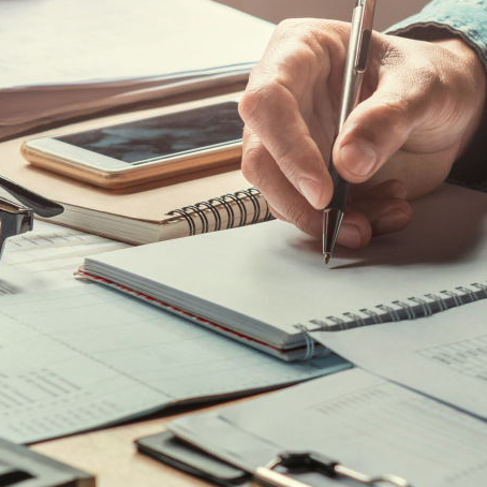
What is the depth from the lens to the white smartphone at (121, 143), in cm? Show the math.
Edge pixels: (31, 164), (243, 123)
True size across the view ≈ 11.8 cm
Size in pixels = sqrt((243 - 31)^2 + (164 - 123)^2) = 216 px
Focal length ≈ 2540 px
Distance from the camera = focal length * true size / size in pixels = 2540 * 11.8 / 216 = 138.8 cm
